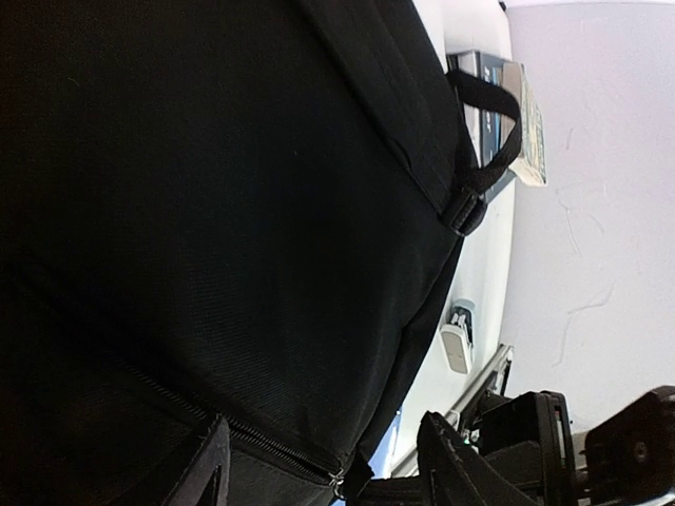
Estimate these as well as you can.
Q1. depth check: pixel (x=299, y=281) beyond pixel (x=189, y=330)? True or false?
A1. True

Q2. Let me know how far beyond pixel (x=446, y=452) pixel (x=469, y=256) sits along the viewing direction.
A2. Subtracting the depth of pixel (x=446, y=452) from that of pixel (x=469, y=256) gives 37 cm.

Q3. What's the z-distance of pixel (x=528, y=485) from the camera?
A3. From the viewpoint of this photo, pixel (x=528, y=485) is 11 cm away.

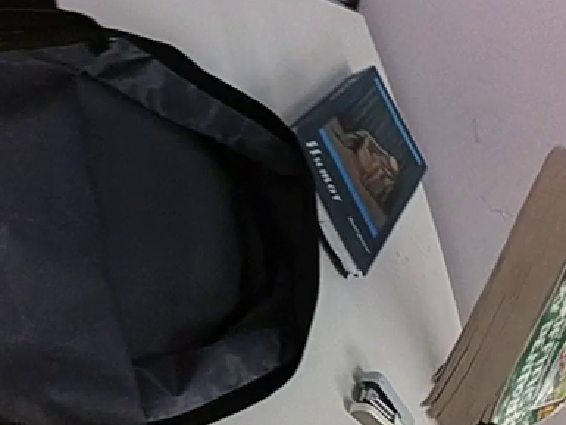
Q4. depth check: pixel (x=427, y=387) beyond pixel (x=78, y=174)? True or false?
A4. True

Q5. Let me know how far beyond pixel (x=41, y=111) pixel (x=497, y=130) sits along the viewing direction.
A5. Subtracting the depth of pixel (x=41, y=111) from that of pixel (x=497, y=130) gives 48 cm.

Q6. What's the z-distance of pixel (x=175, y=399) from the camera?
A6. From the viewpoint of this photo, pixel (x=175, y=399) is 30 cm away.

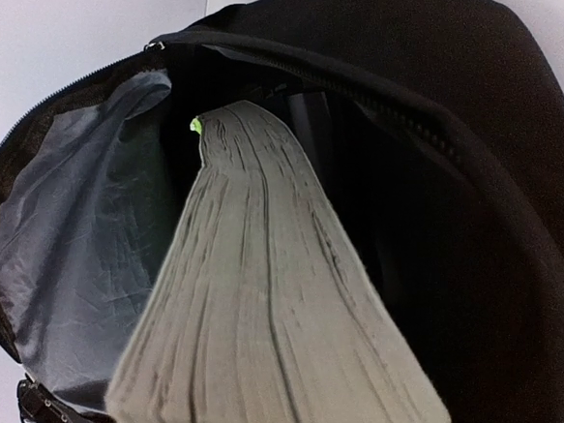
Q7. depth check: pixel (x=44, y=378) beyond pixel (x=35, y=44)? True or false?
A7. False

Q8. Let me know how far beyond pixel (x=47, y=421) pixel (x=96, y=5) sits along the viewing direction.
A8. Subtracting the depth of pixel (x=47, y=421) from that of pixel (x=96, y=5) gives 16 cm.

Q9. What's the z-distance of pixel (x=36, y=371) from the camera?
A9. From the viewpoint of this photo, pixel (x=36, y=371) is 18 cm away.

